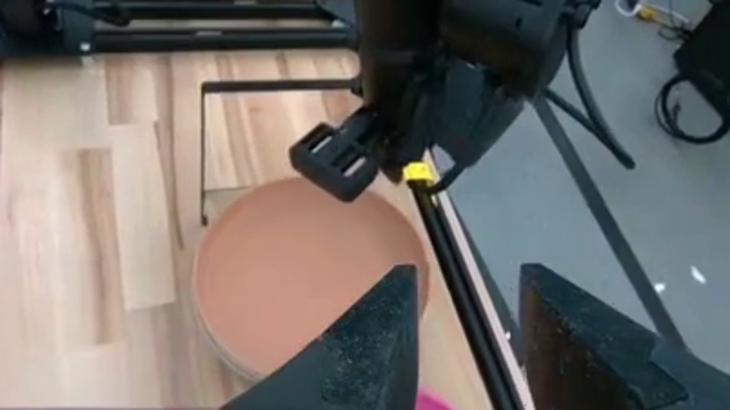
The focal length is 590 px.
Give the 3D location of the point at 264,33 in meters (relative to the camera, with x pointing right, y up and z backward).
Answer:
(-0.122, 0.212, -0.736)

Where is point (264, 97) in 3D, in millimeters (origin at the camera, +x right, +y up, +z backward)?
(-112, 123, -680)

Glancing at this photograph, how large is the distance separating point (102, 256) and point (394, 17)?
352 mm

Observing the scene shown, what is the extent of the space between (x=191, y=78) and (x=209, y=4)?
4.67 inches

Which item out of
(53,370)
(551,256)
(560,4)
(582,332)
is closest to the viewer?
(582,332)

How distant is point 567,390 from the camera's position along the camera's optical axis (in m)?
0.080

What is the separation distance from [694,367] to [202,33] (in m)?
0.720

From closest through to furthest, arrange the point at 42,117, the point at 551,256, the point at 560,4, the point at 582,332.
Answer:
the point at 582,332 → the point at 560,4 → the point at 42,117 → the point at 551,256

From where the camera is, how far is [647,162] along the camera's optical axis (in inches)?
83.01

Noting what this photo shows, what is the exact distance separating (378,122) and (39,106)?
39.4 centimetres

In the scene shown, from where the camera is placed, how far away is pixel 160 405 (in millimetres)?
482

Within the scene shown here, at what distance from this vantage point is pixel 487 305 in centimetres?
56.5

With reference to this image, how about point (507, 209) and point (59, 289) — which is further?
point (507, 209)

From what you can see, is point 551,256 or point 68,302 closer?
point 68,302

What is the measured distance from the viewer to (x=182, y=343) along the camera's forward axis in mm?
513

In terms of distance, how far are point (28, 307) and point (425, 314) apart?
327 mm

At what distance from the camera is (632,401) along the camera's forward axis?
6.0 cm

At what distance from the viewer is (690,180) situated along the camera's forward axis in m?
2.110

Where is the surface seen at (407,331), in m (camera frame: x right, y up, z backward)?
(0.006, -0.017, -0.082)

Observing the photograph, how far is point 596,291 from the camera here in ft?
5.631

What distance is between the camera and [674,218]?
6.469 ft

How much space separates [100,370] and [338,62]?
0.444 m
